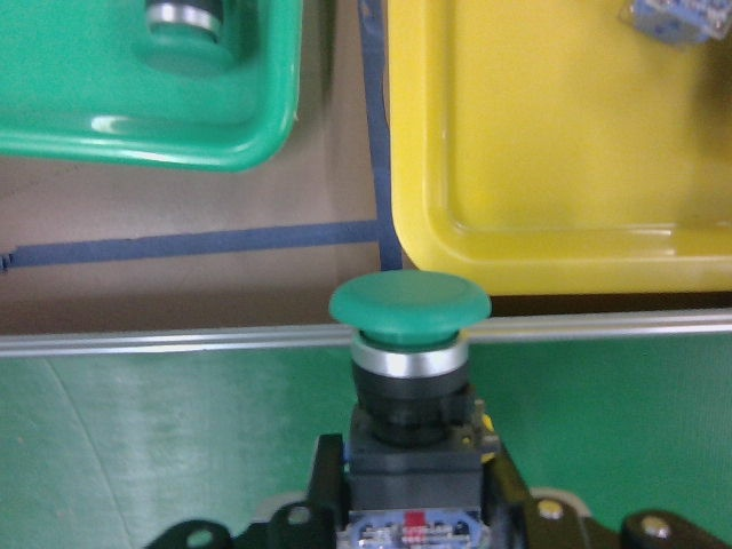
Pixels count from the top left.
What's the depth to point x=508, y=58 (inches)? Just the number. 8.9
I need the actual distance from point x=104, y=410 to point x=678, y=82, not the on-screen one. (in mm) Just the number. 262
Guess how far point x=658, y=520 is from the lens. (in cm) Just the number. 10.6
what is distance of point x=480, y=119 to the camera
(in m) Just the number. 0.231
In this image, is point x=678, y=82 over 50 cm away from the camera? No.
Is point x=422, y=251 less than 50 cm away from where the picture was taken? Yes.
